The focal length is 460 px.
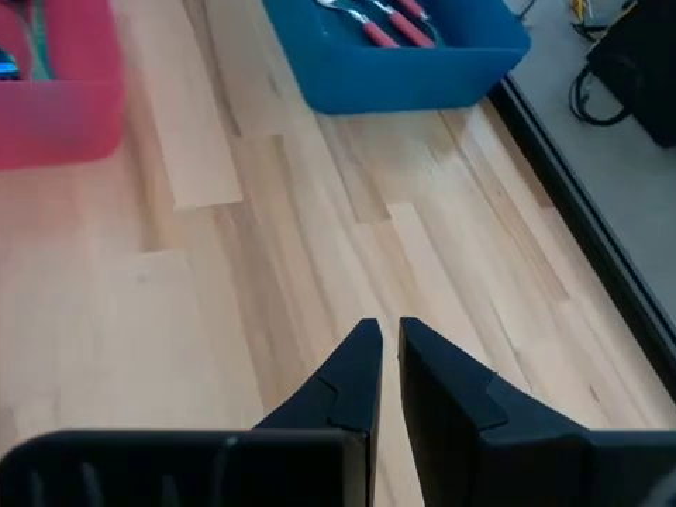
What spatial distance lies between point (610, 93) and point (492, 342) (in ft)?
7.408

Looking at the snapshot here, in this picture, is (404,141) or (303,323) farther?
(404,141)

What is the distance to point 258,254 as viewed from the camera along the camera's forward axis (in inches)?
10.91

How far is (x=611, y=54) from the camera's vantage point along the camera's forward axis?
1.997 m

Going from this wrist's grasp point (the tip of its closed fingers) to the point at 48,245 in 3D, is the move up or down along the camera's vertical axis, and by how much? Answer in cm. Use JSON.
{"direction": "up", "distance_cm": 2.3}

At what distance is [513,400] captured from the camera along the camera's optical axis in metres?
0.066

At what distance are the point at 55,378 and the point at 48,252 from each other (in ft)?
0.222

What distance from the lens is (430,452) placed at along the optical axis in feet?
0.273

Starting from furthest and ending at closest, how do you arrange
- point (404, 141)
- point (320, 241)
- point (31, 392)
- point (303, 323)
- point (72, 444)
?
point (404, 141) > point (320, 241) > point (303, 323) > point (31, 392) > point (72, 444)

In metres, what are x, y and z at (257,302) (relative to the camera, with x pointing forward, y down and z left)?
(0.262, 0.028, 0.046)

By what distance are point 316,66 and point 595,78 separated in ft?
7.414

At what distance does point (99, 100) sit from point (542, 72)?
223.1cm

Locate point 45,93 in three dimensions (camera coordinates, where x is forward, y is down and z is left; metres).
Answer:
(0.218, -0.075, 0.138)

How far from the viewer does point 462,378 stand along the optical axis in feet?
0.239

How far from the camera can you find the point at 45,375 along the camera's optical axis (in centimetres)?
21.5

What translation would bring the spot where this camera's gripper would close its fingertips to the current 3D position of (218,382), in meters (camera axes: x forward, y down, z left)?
(0.127, 0.047, 0.074)

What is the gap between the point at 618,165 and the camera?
74.43 inches

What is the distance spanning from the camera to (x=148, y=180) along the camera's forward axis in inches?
11.02

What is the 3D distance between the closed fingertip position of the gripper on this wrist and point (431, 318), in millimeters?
188

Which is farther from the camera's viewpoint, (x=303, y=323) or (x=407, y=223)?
(x=407, y=223)

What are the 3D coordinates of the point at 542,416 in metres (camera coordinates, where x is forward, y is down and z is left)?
(0.061, 0.022, -0.028)

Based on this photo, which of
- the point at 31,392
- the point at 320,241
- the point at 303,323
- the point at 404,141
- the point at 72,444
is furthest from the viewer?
the point at 404,141

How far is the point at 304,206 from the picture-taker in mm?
304

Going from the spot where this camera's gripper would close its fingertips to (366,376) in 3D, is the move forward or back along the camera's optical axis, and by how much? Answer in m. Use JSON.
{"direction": "back", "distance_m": 0.036}

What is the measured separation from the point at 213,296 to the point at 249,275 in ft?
0.081

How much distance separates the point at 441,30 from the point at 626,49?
2.013 metres

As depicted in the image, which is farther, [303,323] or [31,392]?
[303,323]
